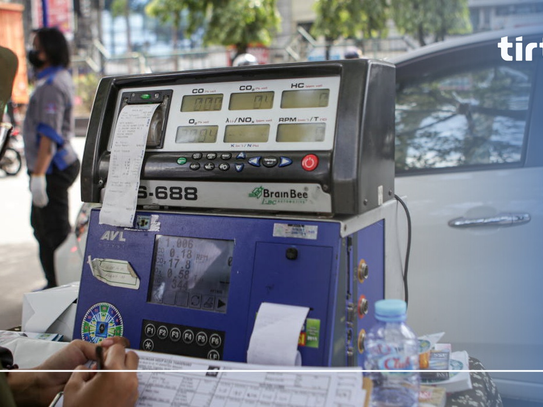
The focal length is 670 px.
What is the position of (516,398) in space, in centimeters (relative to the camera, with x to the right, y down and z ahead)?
(104, 83, 285)

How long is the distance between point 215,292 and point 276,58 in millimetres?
16875

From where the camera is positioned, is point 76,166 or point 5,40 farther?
point 5,40

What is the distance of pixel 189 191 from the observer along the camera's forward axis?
5.06 ft

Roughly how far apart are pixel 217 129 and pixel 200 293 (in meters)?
0.37

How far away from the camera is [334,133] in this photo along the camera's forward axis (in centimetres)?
139

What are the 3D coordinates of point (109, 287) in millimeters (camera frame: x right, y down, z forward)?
(-381, 198, 1579)

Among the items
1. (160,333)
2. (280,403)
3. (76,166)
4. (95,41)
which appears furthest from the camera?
(95,41)

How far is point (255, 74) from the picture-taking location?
5.00 feet

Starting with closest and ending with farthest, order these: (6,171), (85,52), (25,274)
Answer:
(25,274), (6,171), (85,52)

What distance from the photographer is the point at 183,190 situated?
1549 mm

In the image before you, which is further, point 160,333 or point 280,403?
point 160,333

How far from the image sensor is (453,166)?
3085 millimetres

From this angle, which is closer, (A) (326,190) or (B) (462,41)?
(A) (326,190)

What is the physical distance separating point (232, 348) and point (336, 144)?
1.57 ft

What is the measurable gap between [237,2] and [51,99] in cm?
897

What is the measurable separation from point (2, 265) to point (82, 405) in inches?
231

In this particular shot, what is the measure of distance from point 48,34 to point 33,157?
0.88 meters

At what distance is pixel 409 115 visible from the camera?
3273 mm

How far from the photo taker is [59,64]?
4731 millimetres

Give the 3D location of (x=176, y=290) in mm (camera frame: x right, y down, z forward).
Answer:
(-213, 195, 1509)

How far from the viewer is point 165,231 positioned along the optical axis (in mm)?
1536

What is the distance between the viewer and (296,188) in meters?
1.41
